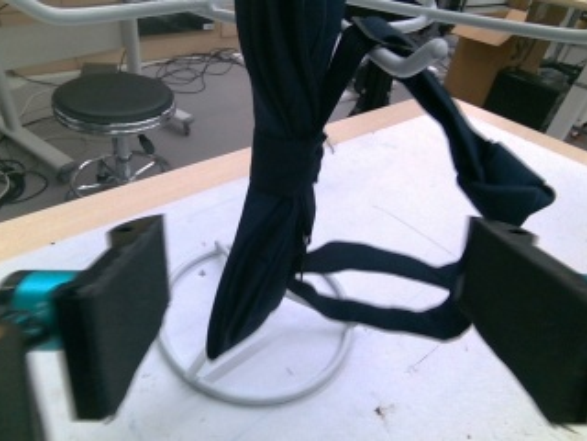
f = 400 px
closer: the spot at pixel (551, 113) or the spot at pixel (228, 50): The spot at pixel (551, 113).
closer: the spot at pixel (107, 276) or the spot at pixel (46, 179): The spot at pixel (107, 276).
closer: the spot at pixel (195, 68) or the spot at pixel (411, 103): The spot at pixel (411, 103).
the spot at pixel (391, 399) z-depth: 0.8 feet.
